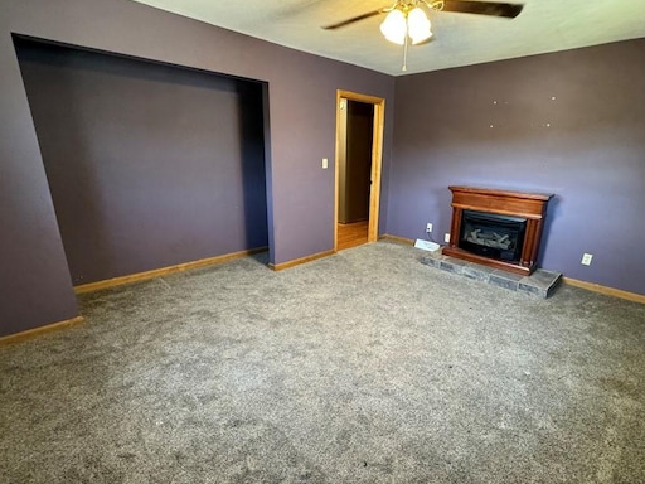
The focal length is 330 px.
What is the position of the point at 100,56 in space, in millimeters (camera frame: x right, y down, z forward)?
(-1910, -1605, 3091)

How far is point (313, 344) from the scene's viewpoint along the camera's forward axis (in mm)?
2426

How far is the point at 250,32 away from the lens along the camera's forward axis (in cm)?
305

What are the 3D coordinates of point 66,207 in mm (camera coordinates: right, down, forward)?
(-2264, -302, 3169)

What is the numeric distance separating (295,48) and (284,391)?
322cm

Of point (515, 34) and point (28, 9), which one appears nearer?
point (28, 9)

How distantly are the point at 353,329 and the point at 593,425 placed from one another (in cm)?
155

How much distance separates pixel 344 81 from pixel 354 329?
296 cm

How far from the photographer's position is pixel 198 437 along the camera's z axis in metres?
1.68

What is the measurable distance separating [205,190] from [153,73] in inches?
47.5

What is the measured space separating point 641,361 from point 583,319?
579 millimetres

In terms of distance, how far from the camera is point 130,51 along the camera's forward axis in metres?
2.57

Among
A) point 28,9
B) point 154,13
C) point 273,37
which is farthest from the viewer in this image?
point 273,37

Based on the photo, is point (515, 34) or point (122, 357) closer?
point (122, 357)

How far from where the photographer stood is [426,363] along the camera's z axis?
2179mm

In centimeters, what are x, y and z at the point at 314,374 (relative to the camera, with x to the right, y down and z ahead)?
(-4, 84, 210)

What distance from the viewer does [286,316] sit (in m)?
2.83

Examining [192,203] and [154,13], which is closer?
[154,13]

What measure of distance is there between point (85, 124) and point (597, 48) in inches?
184

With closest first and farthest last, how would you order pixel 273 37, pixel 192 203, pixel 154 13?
pixel 154 13 → pixel 273 37 → pixel 192 203

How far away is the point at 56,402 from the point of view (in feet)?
6.35

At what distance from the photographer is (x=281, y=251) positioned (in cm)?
390

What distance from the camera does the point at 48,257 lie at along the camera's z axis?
8.31 feet
